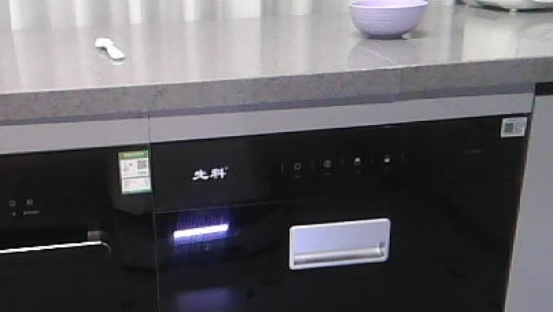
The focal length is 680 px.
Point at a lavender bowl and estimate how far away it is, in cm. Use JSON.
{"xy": [379, 17], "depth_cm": 116.4}
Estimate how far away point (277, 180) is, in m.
1.031
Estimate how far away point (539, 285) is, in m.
1.162
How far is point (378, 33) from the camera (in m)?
1.188
